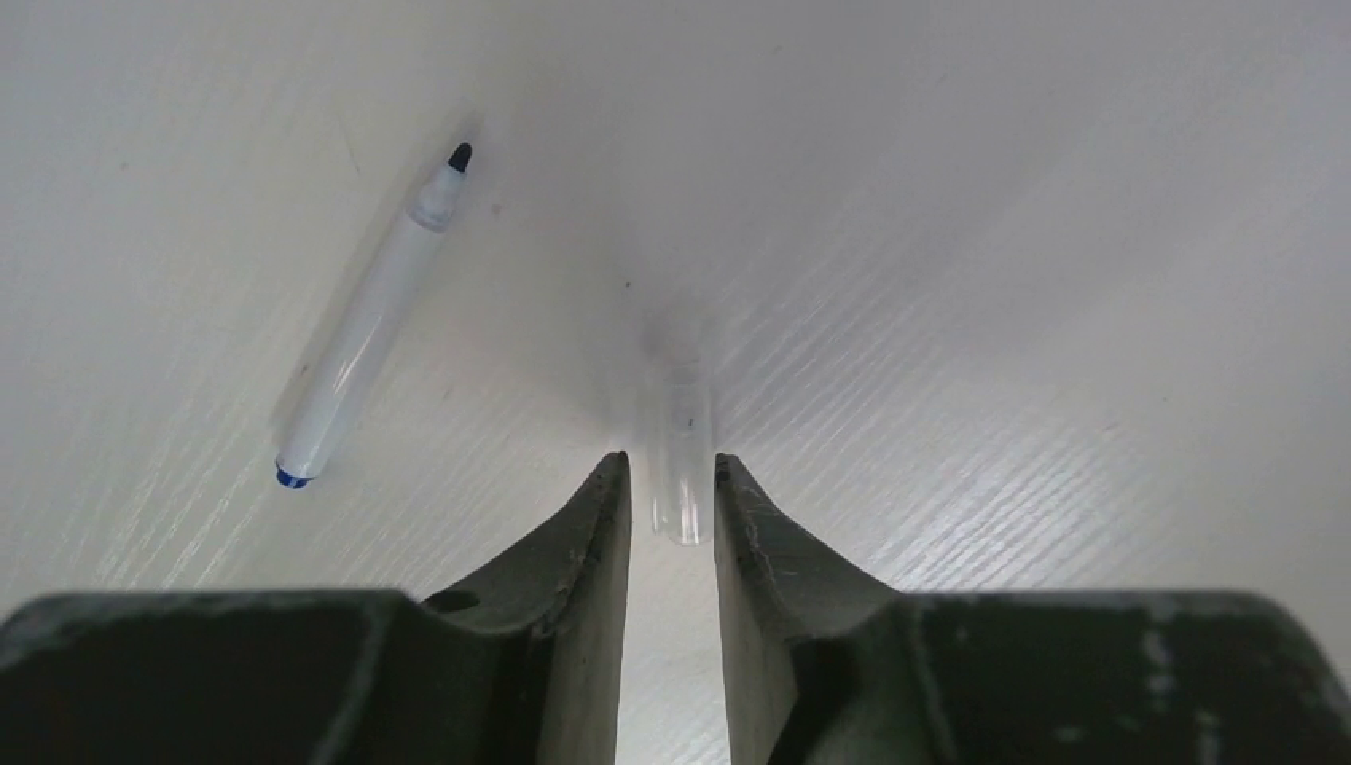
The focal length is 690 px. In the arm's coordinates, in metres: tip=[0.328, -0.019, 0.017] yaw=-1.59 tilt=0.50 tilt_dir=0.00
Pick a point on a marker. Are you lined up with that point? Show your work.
Marker: pixel (349, 365)
Going straight down, the gripper lands at: (672, 447)
Error right in the image ~ -0.071 m
Error up in the image ~ 0.021 m
Image right, in the arm's axes = (cos(yaw), sin(yaw)) = (cos(-1.59), sin(-1.59)) = (-0.019, -1.000)
Image up, in the arm's axes = (-sin(yaw), cos(yaw)) = (1.000, -0.019)
Move = error right * image right + error up * image up = -0.071 * (-0.019, -1.000) + 0.021 * (1.000, -0.019) = (0.022, 0.071) m
Goal = tip + move = (0.328, -0.019) + (0.022, 0.071) = (0.350, 0.052) m
Length of the move = sqrt(0.022**2 + 0.071**2) = 0.074 m
Lined up (within 0.02 m)? 0.074 >= 0.02, so no
